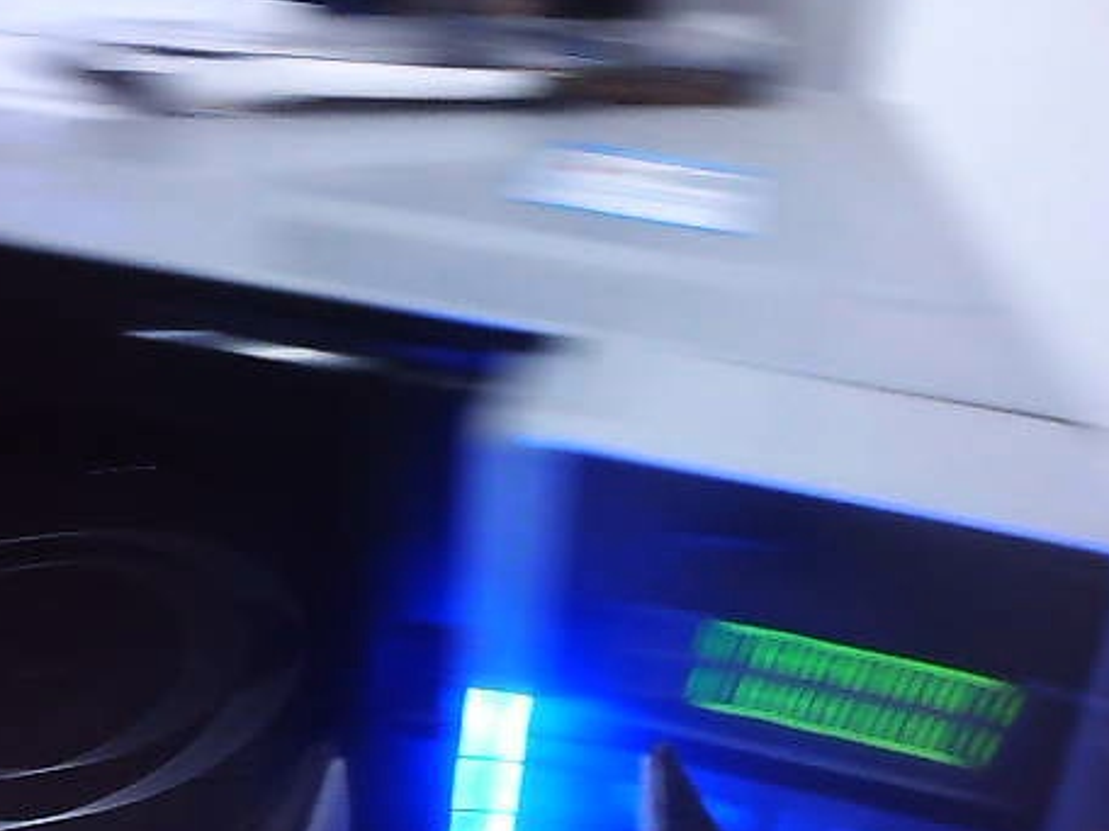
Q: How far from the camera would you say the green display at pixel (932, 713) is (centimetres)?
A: about 13.9 cm
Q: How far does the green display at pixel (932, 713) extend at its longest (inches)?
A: about 1.6 in
